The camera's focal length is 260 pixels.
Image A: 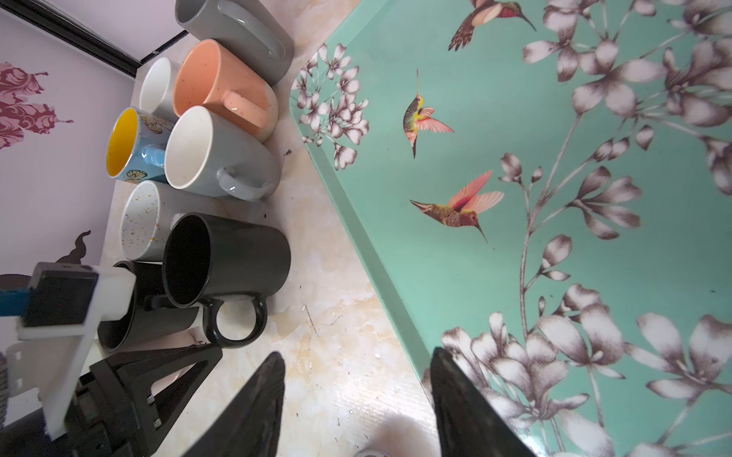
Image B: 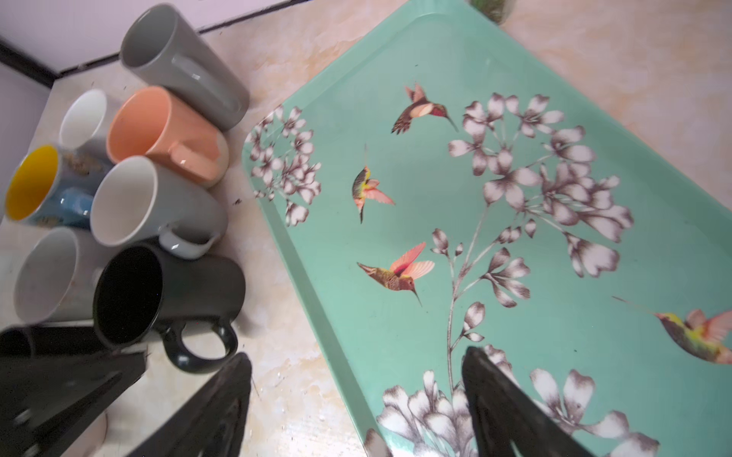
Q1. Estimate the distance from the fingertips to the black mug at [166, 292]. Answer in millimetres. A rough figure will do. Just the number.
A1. 185

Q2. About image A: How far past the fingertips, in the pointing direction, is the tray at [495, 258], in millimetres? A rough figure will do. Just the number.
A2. 99

